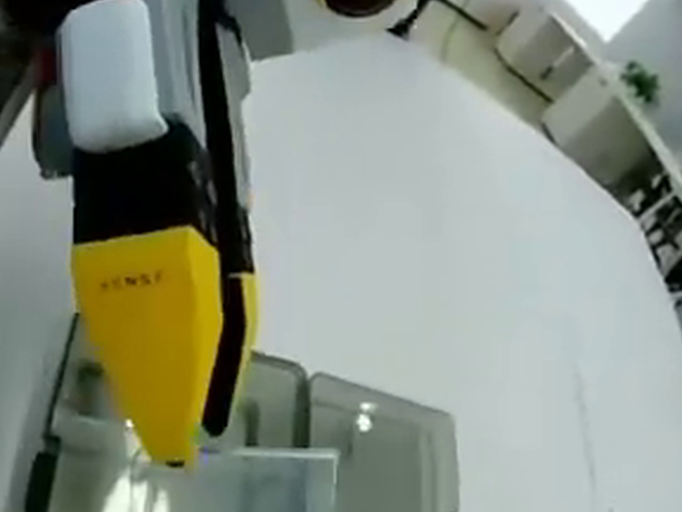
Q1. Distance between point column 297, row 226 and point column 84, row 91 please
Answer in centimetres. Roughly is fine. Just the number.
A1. 27

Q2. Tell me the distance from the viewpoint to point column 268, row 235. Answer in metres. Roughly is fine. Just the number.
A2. 0.34

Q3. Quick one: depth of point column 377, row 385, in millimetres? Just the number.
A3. 325

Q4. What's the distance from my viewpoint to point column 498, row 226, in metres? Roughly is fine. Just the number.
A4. 0.56

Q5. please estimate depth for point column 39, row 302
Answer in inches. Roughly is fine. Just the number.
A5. 9

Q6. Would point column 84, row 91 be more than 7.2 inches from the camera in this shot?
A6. No.

